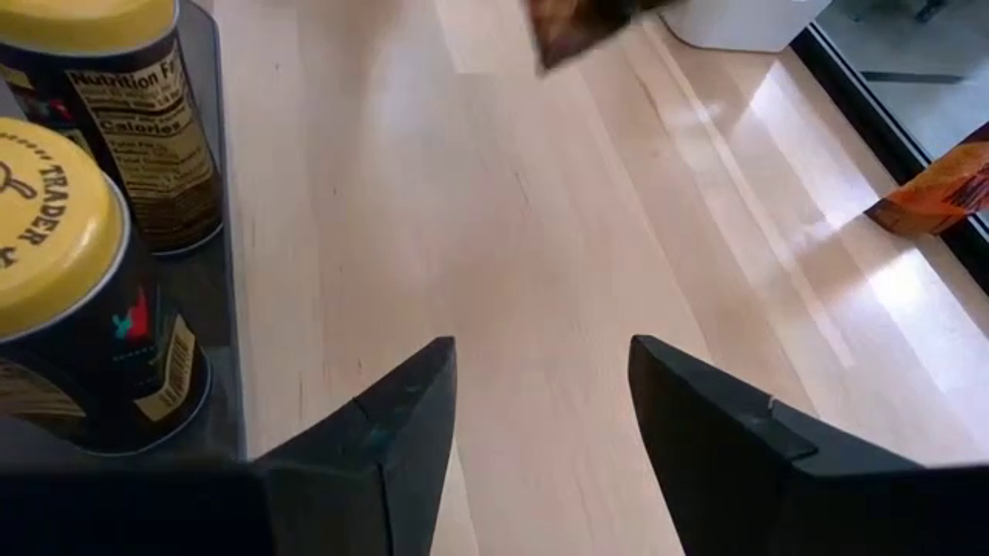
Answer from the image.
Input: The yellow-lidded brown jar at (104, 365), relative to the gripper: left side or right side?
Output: Left
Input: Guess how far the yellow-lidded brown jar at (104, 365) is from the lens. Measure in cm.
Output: About 12 cm
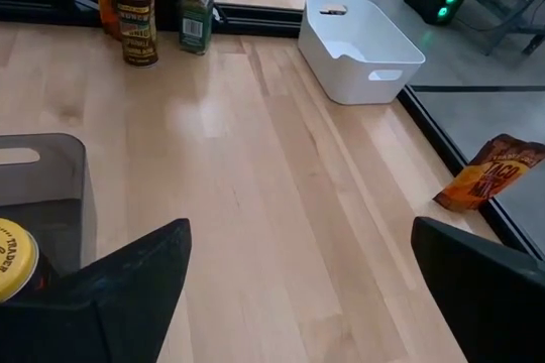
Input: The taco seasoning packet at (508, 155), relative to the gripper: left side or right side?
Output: Right
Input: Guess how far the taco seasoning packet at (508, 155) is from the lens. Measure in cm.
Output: About 35 cm
